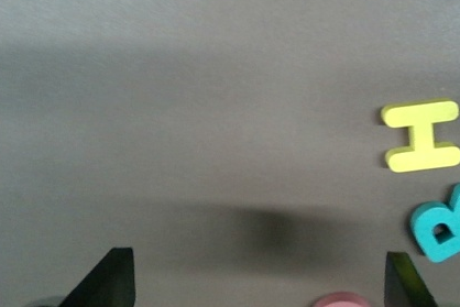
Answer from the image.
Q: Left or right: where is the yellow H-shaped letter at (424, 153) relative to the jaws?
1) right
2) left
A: 1)
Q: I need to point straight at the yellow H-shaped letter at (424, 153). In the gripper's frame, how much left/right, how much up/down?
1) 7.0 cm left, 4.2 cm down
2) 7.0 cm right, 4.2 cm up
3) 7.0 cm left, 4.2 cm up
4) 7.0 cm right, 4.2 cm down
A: 2)
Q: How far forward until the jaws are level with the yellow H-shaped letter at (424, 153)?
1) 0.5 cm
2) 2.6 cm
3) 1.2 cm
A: 2)
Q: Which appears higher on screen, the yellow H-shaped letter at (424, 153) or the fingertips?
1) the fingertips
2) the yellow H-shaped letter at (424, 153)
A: 2)
